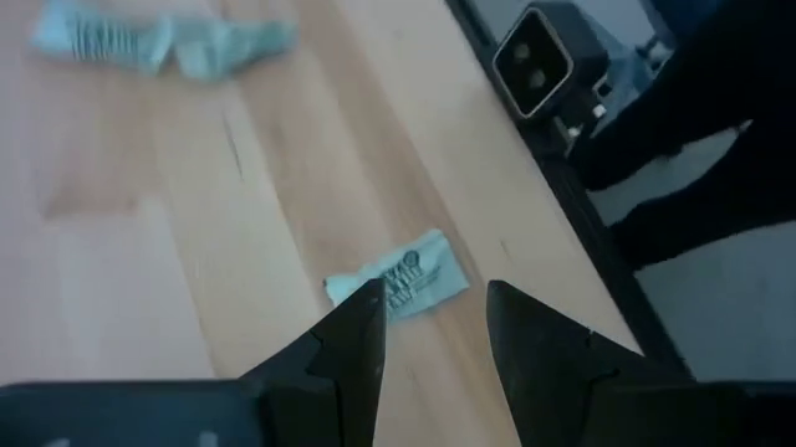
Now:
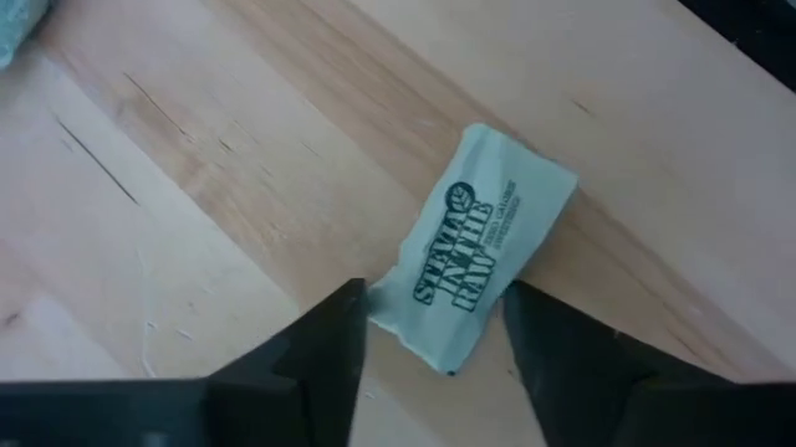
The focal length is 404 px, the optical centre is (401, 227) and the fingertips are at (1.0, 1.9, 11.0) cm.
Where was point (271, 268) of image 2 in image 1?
[302, 249]
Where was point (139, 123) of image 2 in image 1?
[269, 141]
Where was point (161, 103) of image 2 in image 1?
[287, 138]
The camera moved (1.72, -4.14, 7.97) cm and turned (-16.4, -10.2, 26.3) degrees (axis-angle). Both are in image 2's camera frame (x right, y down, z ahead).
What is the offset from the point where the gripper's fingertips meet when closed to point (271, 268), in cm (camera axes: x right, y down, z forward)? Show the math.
In image 1: (302, 249)
Lens distortion: small
With the camera's turn undone = (302, 249) rotated by (16.4, 10.2, -26.3) degrees = (367, 162)
Shift in y = 162 - 268 = -106 px
Pixels from centre = 162 - 227 = -65 px
Depth = (focal length * move down - pixels from centre * move ahead) / shift = (404 * (-4.14) - (-65) * 7.97) / (-106) = (-1672.56 - (-518.05)) / (-106) = -1154.51 / (-106) = 10.9 cm
Right of the camera = (x - centre x) * depth / focal length = (271 - 401) * 10.9 / 404 = -3.5 cm
Down from the camera = (y - centre y) * depth / focal length = (268 - 227) * 10.9 / 404 = 1.1 cm
Offset = (right, down, depth) - fingertips = (-3.5, 1.1, 10.9) - (1.0, 1.9, 11.0) = (-4.5, -0.8, -0.1) cm
Between the fingers? maybe
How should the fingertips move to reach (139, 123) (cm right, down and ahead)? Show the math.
In image 1: (269, 141)
Lens distortion: small
With the camera's turn undone = (269, 141) rotated by (16.4, 10.2, -26.3) degrees = (284, 78)
Shift in x = 284 - 139 = 145 px
Pixels from centre = 284 - 401 = -117 px
Depth = (focal length * move right - pixels from centre * move ahead) / shift = (404 * 1.72 - (-117) * 7.97) / 145 = (694.88 - (-932.49)) / 145 = 1627.37 / 145 = 11.2 cm
Right of the camera = (x - centre x) * depth / focal length = (139 - 401) * 11.2 / 404 = -7.3 cm
Down from the camera = (y - centre y) * depth / focal length = (123 - 227) * 11.2 / 404 = -2.9 cm
Offset = (right, down, depth) - fingertips = (-7.3, -2.9, 11.2) - (1.0, 1.9, 11.0) = (-8.3, -4.8, 0.2) cm
Between the fingers? no
